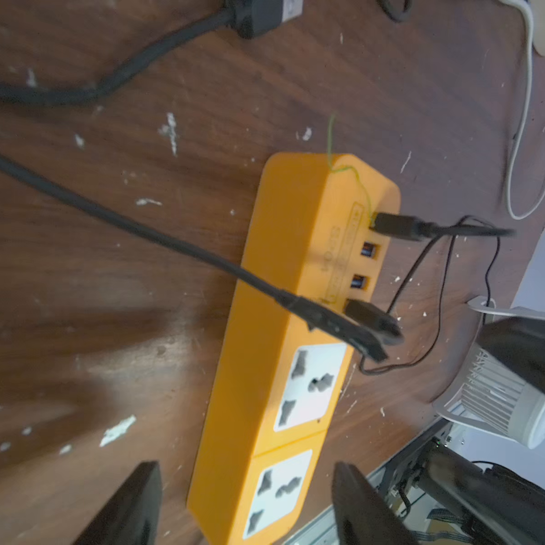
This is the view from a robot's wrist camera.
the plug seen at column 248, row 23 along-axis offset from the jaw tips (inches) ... 2.2
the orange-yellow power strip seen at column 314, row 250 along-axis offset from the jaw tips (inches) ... 1.4
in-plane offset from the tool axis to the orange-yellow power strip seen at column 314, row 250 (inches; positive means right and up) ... (+0.9, +2.1)
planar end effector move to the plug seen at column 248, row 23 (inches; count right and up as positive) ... (+0.1, +4.5)
